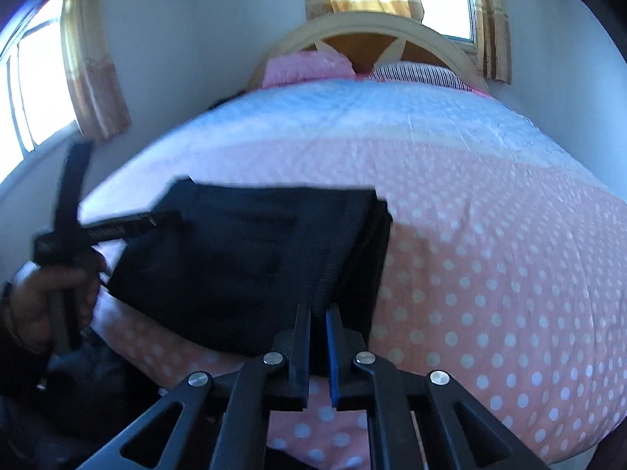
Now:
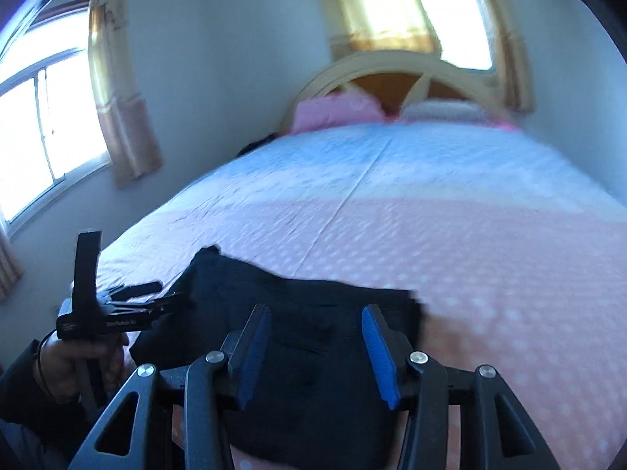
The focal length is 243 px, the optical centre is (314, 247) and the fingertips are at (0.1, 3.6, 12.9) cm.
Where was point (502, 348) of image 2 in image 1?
[469, 254]
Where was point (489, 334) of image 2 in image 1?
[455, 242]
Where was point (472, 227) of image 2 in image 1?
[436, 162]
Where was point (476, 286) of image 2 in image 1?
[440, 204]
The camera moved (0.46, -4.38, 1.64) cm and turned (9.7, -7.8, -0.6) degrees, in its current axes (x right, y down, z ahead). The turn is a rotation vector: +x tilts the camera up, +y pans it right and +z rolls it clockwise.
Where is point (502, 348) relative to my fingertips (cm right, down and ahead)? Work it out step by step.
In image 1: (469, 254)
Lens distortion: too large to triangulate
Depth ≈ 13.3 cm
Right of the camera ≈ 14.7 cm
Down from the camera ≈ 7.9 cm
From the fingertips = (right, down, depth) − fingertips = (14.7, 7.9, 13.3) − (0.1, 3.6, 12.9) = (14.6, 4.3, 0.4) cm
Is that point where the fingertips would close? no
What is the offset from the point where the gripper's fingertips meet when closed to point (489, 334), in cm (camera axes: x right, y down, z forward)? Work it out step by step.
In image 1: (455, 242)
Lens distortion: too large to triangulate
Depth ≈ 14.8 cm
Right of the camera ≈ 14.2 cm
Down from the camera ≈ 7.1 cm
From the fingertips = (right, down, depth) − fingertips = (14.2, 7.1, 14.8) − (0.1, 3.6, 12.9) = (14.1, 3.5, 1.9) cm
Is that point where the fingertips would close? no
